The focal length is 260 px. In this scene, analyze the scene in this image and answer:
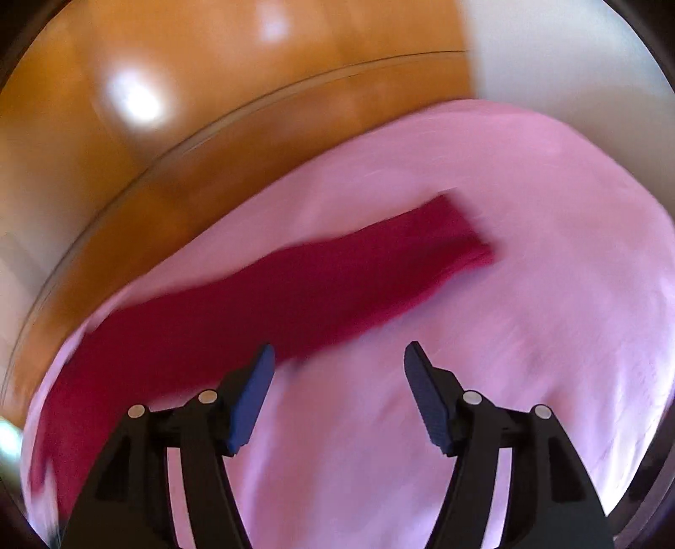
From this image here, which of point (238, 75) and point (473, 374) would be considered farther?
point (238, 75)

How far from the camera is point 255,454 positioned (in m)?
0.181

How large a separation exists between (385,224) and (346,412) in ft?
0.656

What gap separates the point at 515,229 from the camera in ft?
0.790

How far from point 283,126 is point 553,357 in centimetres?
52.4

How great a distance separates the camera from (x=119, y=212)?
1.181ft

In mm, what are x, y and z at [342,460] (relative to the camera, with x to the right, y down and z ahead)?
(3, 132, 162)

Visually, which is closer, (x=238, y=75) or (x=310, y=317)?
(x=310, y=317)

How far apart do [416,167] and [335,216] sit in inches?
5.95

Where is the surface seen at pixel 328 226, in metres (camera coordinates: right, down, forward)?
(-0.012, -0.072, 0.322)

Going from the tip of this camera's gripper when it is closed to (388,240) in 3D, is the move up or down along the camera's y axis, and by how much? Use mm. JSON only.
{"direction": "up", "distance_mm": 82}

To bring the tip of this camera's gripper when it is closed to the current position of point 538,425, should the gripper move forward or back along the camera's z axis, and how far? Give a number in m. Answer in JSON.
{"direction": "back", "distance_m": 0.076}

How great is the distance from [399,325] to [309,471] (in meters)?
0.144

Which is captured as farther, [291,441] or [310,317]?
[310,317]

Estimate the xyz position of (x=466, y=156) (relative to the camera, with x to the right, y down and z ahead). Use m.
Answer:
(0.202, -0.199, 0.341)

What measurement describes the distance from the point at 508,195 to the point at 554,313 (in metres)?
0.172

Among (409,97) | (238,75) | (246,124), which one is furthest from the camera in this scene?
(409,97)

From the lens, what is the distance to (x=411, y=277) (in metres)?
0.236

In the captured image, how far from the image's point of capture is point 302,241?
313 mm

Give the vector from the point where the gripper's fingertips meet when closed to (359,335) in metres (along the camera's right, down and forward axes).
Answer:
(0.017, 0.009, 0.098)

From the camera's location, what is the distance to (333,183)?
1.245 feet

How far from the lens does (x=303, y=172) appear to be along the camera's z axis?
44.1cm

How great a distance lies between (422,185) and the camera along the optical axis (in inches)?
12.78

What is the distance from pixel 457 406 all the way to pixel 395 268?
0.187 m

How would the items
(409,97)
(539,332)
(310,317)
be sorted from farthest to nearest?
1. (409,97)
2. (310,317)
3. (539,332)

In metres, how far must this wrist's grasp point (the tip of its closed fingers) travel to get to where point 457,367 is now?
0.110

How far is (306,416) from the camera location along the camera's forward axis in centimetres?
19.2
